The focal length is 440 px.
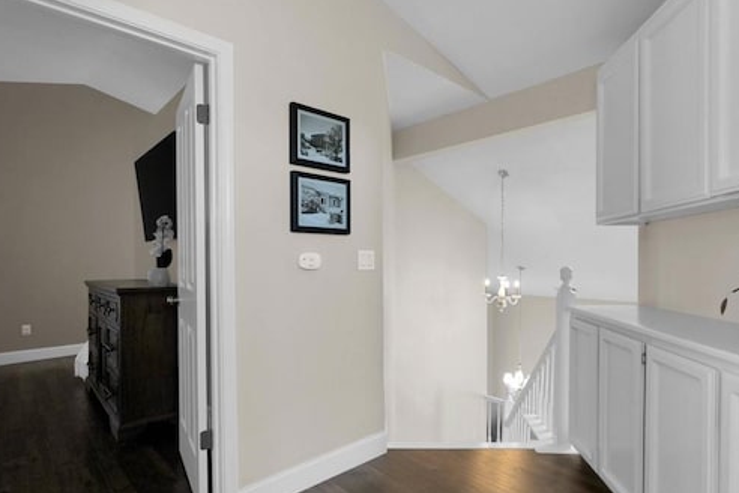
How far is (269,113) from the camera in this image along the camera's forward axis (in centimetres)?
232

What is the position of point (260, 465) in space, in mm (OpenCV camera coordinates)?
(-531, 1088, 2214)

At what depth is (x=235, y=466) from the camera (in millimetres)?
2118

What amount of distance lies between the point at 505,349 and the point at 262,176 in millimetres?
7096

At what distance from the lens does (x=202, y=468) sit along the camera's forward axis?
2141 mm

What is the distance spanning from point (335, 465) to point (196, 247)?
1415 mm

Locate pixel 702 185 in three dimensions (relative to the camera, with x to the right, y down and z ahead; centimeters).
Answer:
(129, -24, 161)

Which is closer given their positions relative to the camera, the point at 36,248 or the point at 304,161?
the point at 304,161

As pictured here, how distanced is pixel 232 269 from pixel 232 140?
603 millimetres

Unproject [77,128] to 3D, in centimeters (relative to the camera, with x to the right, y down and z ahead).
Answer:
(-342, -138, 570)

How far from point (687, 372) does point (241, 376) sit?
1880 millimetres

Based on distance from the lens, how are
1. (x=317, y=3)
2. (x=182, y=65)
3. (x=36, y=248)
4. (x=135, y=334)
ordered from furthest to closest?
(x=36, y=248) > (x=182, y=65) > (x=135, y=334) > (x=317, y=3)

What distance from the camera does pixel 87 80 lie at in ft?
17.4

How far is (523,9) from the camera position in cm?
261

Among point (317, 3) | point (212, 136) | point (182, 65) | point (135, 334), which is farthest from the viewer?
point (182, 65)

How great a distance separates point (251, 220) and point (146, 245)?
3.39 metres

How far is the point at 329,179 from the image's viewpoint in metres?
2.53

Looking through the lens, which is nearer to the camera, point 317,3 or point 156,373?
point 317,3

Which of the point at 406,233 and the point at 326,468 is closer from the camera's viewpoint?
the point at 326,468

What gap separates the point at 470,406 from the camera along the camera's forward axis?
20.9 ft

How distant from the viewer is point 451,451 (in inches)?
107

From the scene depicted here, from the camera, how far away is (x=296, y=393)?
237 centimetres

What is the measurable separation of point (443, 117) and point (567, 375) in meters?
2.47
